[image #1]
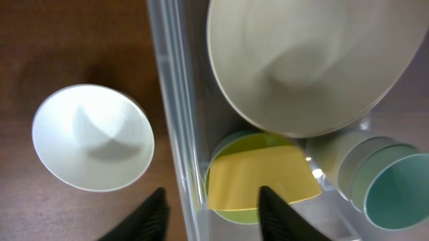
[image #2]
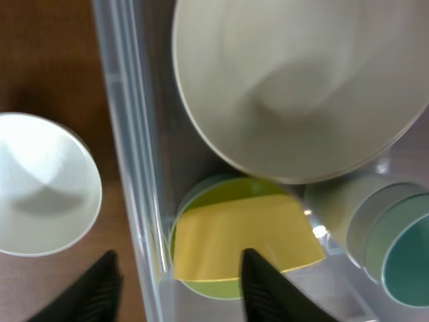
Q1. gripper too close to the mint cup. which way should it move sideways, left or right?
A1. left

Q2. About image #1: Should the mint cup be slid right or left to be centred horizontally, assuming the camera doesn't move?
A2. left

